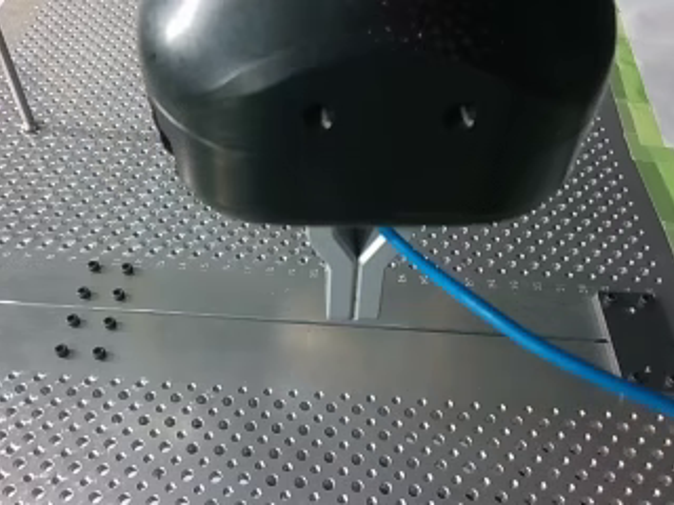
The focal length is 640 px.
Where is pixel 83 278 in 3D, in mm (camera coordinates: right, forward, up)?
(-225, 557, -23)

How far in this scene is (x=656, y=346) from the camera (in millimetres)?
542

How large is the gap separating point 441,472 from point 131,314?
0.280 metres

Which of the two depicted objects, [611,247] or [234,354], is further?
[611,247]

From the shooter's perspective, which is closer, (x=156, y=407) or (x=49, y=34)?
(x=156, y=407)

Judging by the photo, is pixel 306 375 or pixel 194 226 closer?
pixel 306 375

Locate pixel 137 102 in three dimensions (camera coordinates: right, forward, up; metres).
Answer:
(-0.230, 0.735, 0.174)

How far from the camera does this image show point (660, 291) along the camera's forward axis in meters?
0.587

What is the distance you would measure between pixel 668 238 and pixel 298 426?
406 mm

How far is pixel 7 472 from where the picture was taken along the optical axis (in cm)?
43.7

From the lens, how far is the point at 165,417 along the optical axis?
473 millimetres

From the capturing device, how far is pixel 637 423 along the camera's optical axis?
49.5 centimetres

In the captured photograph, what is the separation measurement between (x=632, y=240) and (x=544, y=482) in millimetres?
278

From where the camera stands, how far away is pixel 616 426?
493mm

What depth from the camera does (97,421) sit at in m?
0.466

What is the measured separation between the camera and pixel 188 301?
0.547 metres

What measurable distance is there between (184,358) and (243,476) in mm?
110

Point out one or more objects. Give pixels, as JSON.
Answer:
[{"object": "blue cable", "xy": [536, 346]}]
